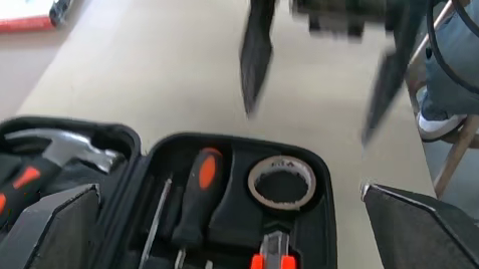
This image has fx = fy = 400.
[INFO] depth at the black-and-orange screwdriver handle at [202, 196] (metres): 0.27
